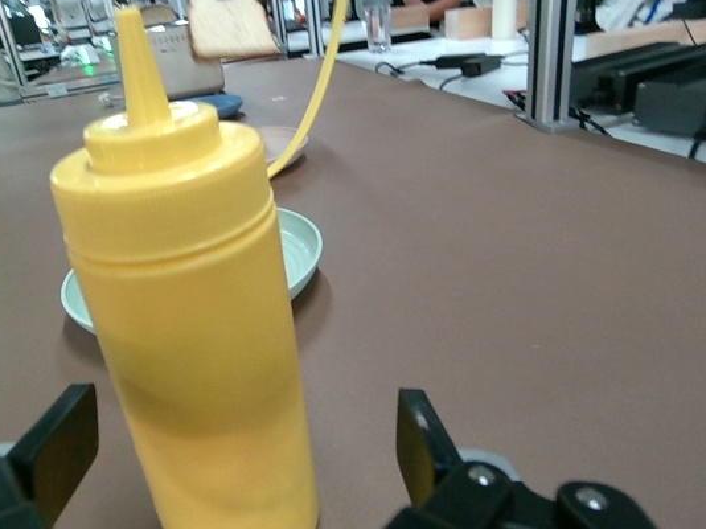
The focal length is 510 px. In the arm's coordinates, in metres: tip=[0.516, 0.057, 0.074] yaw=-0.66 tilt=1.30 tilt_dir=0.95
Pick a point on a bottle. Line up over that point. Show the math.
Bottle: at (191, 331)
Where the gripper would land: (252, 400)
Gap right in the image: about -0.007 m
Gap up in the image: about -0.021 m, after correcting for the viewing angle (in raw pixels, the point is above the landing spot)
Image right, in the arm's axes = (cos(yaw), sin(yaw)) = (cos(-0.66), sin(-0.66)) = (0.790, -0.613)
Image up, in the arm's axes = (-sin(yaw), cos(yaw)) = (0.613, 0.790)
Move = gap right * image right + gap up * image up = -0.007 * (0.790, -0.613) + (-0.021) * (0.613, 0.790) = (-0.018, -0.012) m
Goal = tip + move = (0.516, 0.057) + (-0.018, -0.012) = (0.498, 0.045) m
Distance to move = sqrt((-0.018)^2 + (-0.012)^2) = 0.022 m
Lined up already (within 0.02 m)? 0.022 >= 0.02, so no
